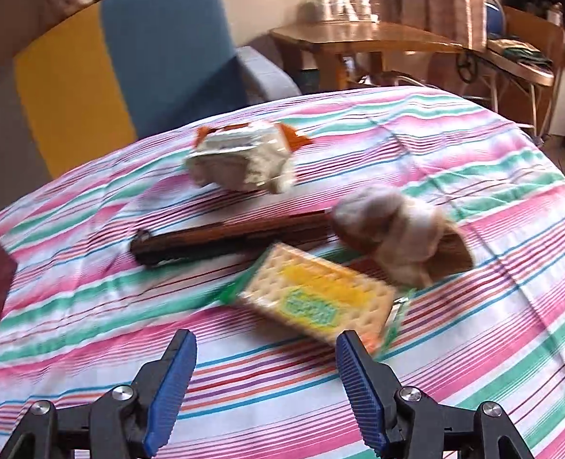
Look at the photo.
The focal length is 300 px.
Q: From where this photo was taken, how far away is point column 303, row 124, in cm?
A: 35.8 centimetres
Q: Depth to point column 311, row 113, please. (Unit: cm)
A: 37.6 centimetres
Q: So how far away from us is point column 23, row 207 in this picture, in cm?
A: 34.4 centimetres
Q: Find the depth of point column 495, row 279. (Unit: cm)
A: 17.4 centimetres
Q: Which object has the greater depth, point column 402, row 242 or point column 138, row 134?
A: Point column 138, row 134
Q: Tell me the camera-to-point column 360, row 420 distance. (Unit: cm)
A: 7.8 centimetres
